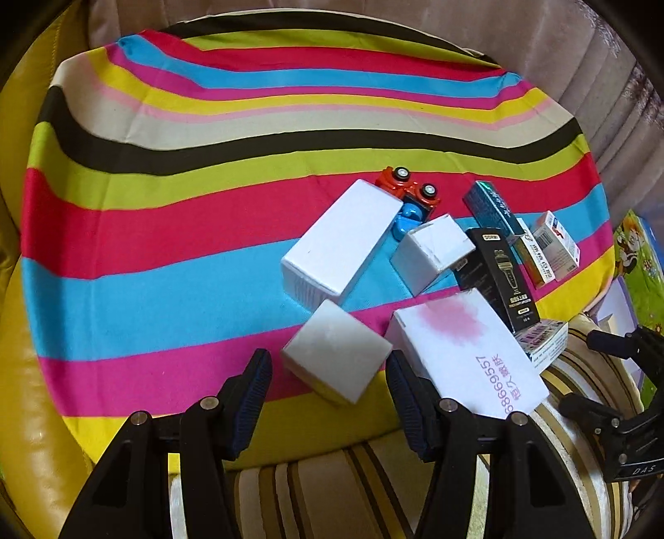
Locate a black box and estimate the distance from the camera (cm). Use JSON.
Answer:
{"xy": [499, 273], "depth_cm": 15.0}

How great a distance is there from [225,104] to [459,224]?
0.340m

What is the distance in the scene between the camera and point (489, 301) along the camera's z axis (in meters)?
0.152

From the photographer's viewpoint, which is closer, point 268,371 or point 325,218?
point 268,371

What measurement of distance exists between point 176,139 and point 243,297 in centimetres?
21.8

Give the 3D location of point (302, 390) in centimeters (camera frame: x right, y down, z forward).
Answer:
(-1.5, 6.1, 14.2)

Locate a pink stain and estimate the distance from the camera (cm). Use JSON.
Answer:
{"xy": [453, 318], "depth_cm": 13.1}

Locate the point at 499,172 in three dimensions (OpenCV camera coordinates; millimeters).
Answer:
(253, -168, 287)

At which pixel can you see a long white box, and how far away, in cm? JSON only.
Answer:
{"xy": [336, 245], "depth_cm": 13.8}

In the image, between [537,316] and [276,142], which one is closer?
[537,316]

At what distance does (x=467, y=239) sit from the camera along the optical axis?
15.6 centimetres

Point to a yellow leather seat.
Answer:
(24, 374)

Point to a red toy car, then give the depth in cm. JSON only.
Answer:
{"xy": [411, 193], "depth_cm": 18.1}

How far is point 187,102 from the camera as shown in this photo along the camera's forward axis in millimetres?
247

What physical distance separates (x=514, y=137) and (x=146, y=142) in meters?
0.611

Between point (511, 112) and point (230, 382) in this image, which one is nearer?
point (230, 382)

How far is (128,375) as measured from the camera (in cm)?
12.5

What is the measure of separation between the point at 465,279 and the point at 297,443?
0.538 feet

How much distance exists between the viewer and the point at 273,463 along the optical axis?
121 mm

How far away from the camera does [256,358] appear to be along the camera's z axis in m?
0.104

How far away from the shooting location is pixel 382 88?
14.13 inches

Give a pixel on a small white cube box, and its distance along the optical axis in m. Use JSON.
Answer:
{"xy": [336, 353], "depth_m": 0.108}

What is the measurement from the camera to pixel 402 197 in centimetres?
18.5
